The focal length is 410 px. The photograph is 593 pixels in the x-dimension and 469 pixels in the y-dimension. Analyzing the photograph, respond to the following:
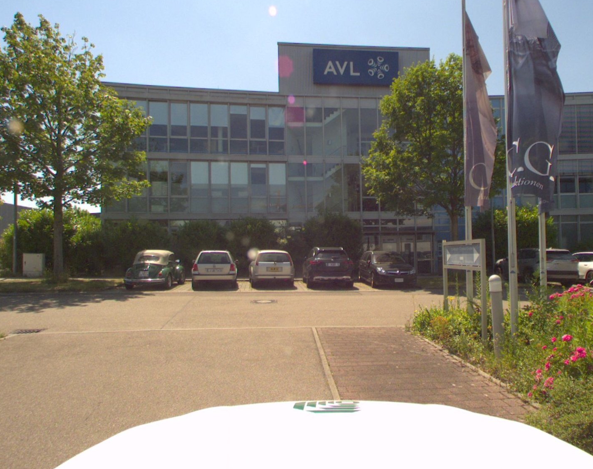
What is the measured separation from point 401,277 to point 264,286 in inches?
217

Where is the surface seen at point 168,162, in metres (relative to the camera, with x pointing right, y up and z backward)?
(-7.67, 4.23, -25.22)

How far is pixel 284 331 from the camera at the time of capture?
768 cm

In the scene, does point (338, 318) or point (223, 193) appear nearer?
point (338, 318)

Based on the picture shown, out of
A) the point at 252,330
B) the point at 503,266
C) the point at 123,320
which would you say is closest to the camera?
the point at 252,330

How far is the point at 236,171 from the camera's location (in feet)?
85.2

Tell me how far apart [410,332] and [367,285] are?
31.5 ft

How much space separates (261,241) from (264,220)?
1.31 m

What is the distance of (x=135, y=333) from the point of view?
7.57m

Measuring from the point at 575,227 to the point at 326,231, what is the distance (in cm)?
1713

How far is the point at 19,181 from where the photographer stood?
53.1 ft

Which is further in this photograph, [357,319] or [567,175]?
[567,175]

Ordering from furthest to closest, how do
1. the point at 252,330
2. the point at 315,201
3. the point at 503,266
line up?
1. the point at 315,201
2. the point at 503,266
3. the point at 252,330

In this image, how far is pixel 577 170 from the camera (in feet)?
84.4

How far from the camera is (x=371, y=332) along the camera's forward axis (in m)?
7.67

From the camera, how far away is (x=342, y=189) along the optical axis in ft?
86.4

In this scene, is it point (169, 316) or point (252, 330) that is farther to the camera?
point (169, 316)

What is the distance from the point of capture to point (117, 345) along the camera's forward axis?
668 centimetres

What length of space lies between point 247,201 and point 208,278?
1133cm

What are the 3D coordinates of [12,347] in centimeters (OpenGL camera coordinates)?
(-444, -176, -662)

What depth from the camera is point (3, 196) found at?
1577 centimetres

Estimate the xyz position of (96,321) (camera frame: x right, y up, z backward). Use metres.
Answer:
(-4.26, -1.86, -8.93)

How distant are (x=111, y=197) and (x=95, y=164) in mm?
1490
